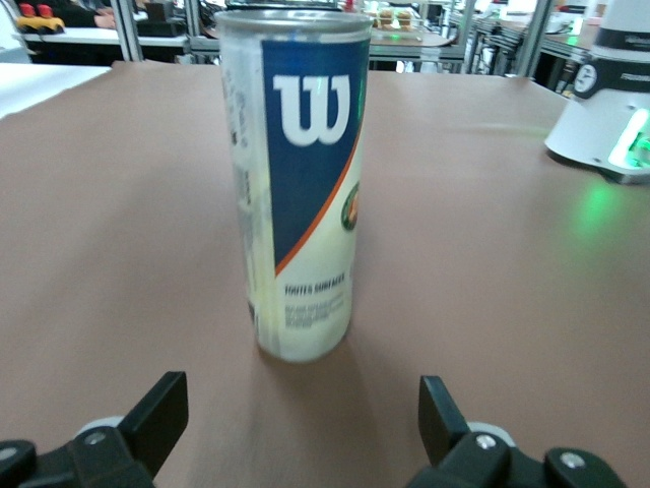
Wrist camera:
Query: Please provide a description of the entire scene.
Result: A tall cylindrical container with a blue and pale label stands upright on a brown tabletop, with two black gripper fingers at the bottom of the view. To the right is a white device with a glowing green light that reflects on the table. The background contains metal frames and other work surfaces holding assorted items.
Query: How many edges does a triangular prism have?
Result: A triangular prism has nine edges.
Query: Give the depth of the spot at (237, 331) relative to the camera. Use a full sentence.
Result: The range from the camera to the spot at (237, 331) is 30.0 centimeters.
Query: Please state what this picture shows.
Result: The picture shows a cylindrical container with a blue panel and a white letter "W" standing on a brown table in front of two black gripper fingers.
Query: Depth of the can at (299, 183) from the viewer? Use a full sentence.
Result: From where the picture was taken, the can at (299, 183) is about 19.5 centimeters away.
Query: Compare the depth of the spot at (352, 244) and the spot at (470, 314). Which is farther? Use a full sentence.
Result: Depth comparison of the spot at (352, 244) and the spot at (470, 314): the farther is the spot at (470, 314).
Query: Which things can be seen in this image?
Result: A cylindrical container, a brown tabletop, two black gripper fingers, a white device with a green light, and metal frames are visible.
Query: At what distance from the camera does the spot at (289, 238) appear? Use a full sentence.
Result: The estimated depth of the spot at (289, 238) from the camera is 21.4 centimeters.
